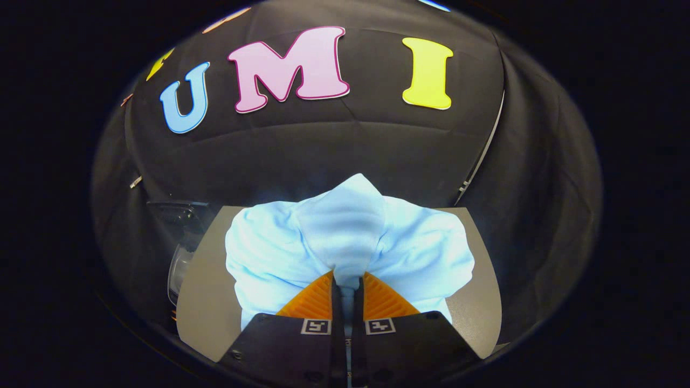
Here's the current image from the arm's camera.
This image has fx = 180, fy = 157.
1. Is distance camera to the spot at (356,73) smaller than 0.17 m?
No
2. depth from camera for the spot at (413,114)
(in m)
0.429
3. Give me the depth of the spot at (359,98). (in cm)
40.1
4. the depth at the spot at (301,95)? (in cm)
38.9
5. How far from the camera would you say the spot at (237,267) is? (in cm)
14.1
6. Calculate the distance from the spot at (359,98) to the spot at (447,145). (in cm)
33.3
